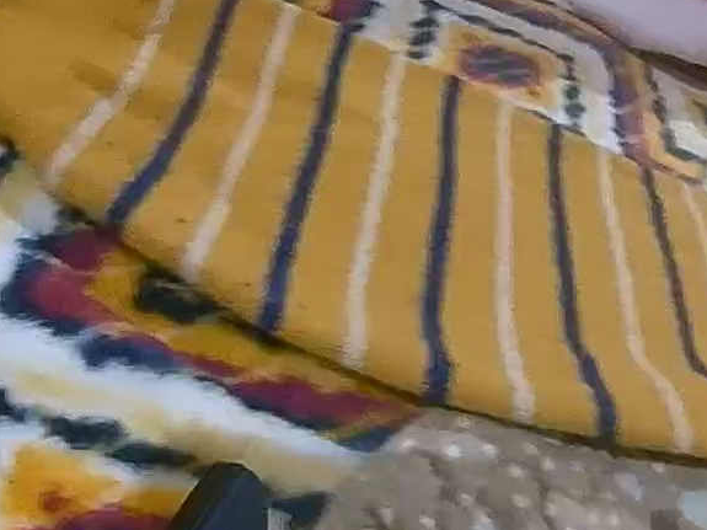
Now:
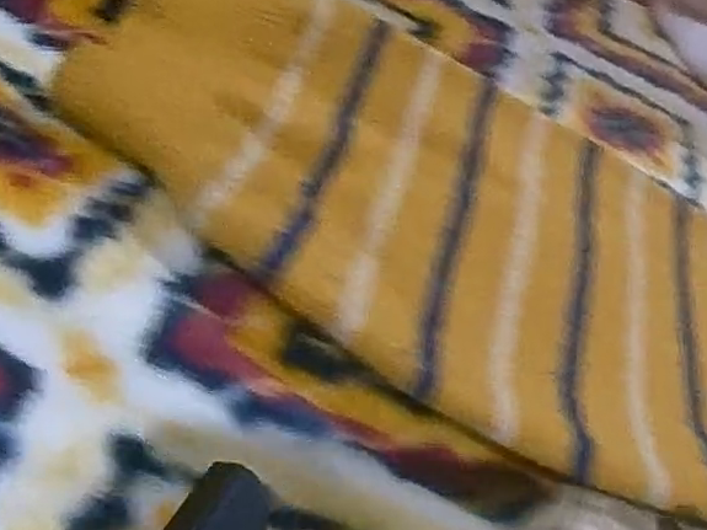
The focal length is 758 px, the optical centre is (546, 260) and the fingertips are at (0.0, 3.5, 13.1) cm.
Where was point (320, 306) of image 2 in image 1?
[170, 251]
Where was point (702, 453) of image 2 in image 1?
[577, 368]
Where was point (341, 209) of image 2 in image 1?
[193, 159]
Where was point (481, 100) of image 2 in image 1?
[337, 47]
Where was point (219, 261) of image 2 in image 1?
[76, 218]
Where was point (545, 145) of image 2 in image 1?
[404, 84]
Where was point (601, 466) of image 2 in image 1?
[461, 385]
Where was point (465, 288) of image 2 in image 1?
[319, 223]
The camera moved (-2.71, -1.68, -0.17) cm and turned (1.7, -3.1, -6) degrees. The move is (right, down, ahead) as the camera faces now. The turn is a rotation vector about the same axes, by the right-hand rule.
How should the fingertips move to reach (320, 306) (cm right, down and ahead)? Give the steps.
Match in image 1: (170, 251)
Lens distortion: too large to triangulate
Estimated depth ≈ 16.4 cm
Right of the camera ≈ -5.1 cm
Down from the camera ≈ 1.0 cm
From the fingertips = (right, down, depth) - fingertips = (-5.1, 1.0, 16.4) - (0.0, 3.5, 13.1) = (-5.1, -2.5, 3.3) cm
Is that point where the fingertips would close? no
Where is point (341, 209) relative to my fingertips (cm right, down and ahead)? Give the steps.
Match in image 1: (193, 159)
Lens distortion: too large to triangulate
Estimated depth ≈ 19.1 cm
Right of the camera = (x - centre x) * depth / focal length = (341 - 546) * 19.1 / 758 = -5.2 cm
Down from the camera = (y - centre y) * depth / focal length = (209 - 260) * 19.1 / 758 = -1.3 cm
From the fingertips = (right, down, depth) - fingertips = (-5.2, -1.3, 19.1) - (0.0, 3.5, 13.1) = (-5.2, -4.8, 6.0) cm
Is that point where the fingertips would close? no
